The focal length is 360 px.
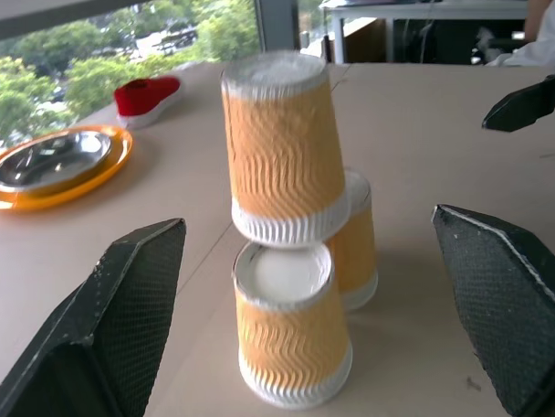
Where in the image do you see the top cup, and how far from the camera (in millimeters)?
[282,147], 159 millimeters

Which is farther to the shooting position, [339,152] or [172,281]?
[339,152]

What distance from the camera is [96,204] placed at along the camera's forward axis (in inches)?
16.00

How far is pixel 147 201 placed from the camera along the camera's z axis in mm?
398

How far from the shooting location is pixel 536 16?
1.025 m

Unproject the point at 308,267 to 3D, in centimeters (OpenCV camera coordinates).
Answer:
(1.6, 3.1, 18.8)

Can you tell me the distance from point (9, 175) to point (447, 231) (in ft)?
1.657

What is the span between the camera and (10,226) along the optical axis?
39.0 centimetres

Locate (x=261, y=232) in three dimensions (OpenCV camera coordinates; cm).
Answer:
(-0.8, 1.2, 18.0)

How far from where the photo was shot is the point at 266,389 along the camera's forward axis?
209 mm

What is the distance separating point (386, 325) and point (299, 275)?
0.098 metres

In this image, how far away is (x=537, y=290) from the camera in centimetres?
6.2

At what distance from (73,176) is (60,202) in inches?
1.32

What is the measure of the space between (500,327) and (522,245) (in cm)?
1.7

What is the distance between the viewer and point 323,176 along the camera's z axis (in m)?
0.172

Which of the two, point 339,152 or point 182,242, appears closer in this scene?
point 182,242

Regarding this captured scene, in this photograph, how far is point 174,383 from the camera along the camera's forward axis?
0.748ft

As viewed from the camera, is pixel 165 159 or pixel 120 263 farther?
pixel 165 159
